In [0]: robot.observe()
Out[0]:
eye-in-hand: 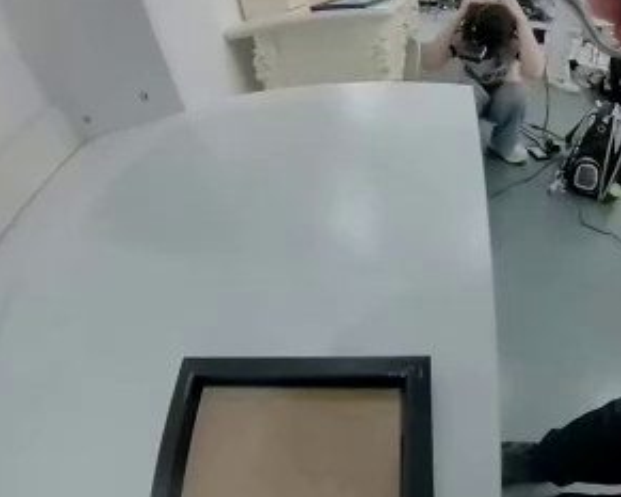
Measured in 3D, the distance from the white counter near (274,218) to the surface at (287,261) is 1.8in.
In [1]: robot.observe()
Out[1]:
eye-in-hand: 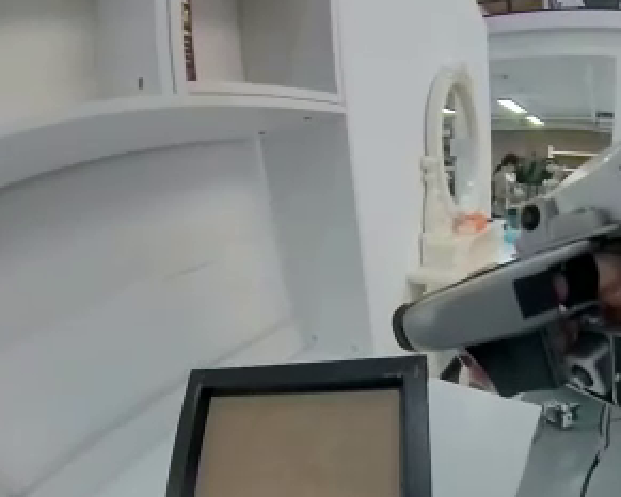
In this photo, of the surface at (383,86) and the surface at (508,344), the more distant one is the surface at (383,86).
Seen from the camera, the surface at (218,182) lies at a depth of 28.0in.
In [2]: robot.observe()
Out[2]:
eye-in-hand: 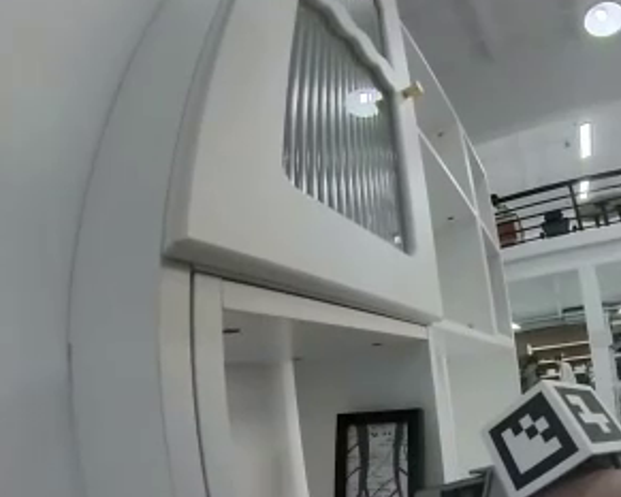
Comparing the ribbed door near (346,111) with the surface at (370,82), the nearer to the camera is the ribbed door near (346,111).
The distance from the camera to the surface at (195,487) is 4.6in.
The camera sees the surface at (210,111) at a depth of 7.0in.
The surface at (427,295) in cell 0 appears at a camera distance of 6.2in.
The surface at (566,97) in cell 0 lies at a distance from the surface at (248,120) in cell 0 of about 109.5in.
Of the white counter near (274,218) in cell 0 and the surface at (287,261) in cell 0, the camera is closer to the surface at (287,261) in cell 0.
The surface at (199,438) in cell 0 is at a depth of 5.4in.
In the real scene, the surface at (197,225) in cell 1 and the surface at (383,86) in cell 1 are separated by 29.4in, point to point.
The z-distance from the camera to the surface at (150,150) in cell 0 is 16.0in.
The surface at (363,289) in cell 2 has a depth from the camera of 9.3in.
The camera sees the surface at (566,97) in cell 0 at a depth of 80.4in.
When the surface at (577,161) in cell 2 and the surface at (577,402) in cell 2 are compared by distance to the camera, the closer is the surface at (577,402) in cell 2.
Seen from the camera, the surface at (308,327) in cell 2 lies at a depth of 8.9in.
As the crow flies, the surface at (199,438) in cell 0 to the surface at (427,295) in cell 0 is 5.2in.
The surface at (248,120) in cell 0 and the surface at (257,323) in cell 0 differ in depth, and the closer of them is the surface at (257,323) in cell 0.
